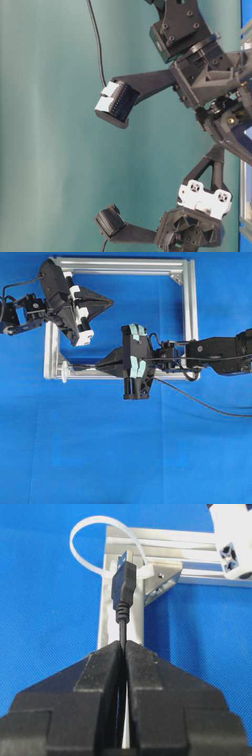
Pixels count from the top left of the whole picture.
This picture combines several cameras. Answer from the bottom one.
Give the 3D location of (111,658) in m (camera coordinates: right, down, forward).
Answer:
(-0.005, 0.010, 0.120)

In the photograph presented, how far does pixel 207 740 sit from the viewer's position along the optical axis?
0.222ft

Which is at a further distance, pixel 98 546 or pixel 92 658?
pixel 98 546

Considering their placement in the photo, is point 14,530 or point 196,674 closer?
point 196,674

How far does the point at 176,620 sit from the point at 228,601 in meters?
0.047

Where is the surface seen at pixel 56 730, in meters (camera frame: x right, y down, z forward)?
(-0.014, 0.020, 0.069)

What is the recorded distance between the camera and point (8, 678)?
0.229 meters

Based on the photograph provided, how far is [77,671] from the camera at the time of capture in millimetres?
103

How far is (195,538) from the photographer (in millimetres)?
260

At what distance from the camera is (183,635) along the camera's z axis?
0.833 feet

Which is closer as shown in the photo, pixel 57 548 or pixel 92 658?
pixel 92 658

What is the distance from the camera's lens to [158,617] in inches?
10.25

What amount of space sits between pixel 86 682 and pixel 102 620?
136mm

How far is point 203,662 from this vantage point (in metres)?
0.244

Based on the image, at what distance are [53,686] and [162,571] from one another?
6.99 inches

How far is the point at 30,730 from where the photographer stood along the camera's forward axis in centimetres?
6.8

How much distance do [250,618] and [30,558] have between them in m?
0.182
